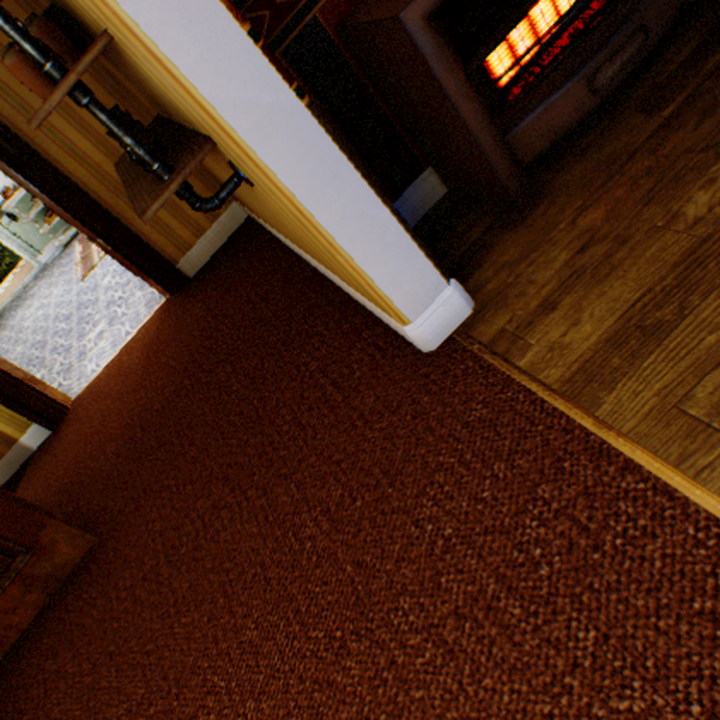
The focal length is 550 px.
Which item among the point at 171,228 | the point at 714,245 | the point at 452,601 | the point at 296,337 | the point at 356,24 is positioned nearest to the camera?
the point at 452,601

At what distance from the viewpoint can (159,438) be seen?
3046mm

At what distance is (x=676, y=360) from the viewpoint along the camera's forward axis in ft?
5.25

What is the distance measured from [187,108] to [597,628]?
1774 millimetres

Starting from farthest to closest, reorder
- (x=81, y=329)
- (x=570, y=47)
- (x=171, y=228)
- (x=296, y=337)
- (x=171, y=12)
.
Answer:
(x=81, y=329) → (x=171, y=228) → (x=296, y=337) → (x=570, y=47) → (x=171, y=12)

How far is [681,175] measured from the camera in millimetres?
1944

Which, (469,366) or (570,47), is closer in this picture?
(469,366)

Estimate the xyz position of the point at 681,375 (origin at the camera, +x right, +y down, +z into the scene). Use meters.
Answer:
(0.83, 0.04, 1.57)

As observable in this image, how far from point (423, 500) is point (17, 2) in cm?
358

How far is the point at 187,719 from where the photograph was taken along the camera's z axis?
6.04 ft

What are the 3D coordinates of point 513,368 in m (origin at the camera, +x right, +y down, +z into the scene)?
(0.49, 0.03, 1.88)

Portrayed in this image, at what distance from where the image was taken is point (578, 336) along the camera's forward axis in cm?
182

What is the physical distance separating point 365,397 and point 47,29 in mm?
1899

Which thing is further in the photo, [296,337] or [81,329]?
[81,329]

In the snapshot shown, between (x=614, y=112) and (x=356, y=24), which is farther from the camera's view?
(x=614, y=112)

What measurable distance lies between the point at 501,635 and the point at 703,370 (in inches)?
33.6

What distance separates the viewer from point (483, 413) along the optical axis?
186 cm

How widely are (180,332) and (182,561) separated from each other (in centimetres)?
182

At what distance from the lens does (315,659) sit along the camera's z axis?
1.70 m

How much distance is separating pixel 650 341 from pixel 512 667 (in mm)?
958

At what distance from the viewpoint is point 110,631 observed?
2.34 m

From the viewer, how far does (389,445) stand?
201cm

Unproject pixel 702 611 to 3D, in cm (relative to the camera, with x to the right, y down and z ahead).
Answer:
(70, 53, 126)
